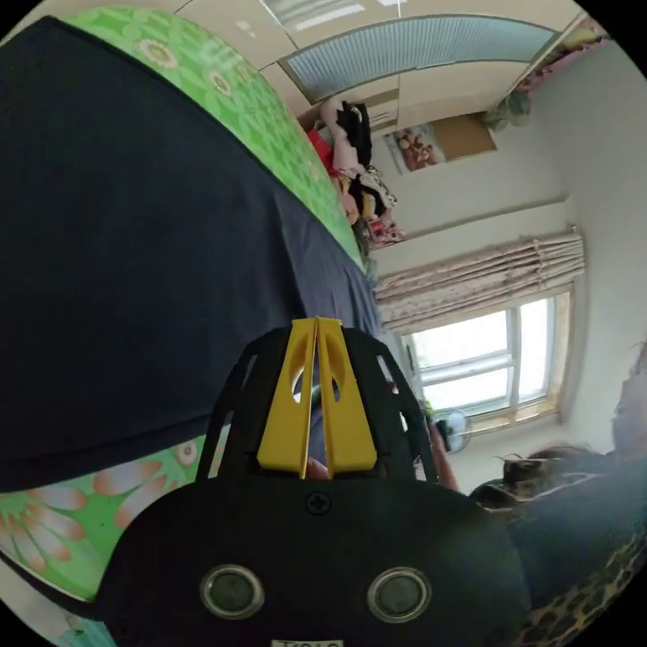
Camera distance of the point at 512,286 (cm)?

It's roughly 188.1 cm from the lens.

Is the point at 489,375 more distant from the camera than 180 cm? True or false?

true

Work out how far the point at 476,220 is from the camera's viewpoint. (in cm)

195.1 cm from the camera.

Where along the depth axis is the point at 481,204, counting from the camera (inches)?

It's 74.1 in away.

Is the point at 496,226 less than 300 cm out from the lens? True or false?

true

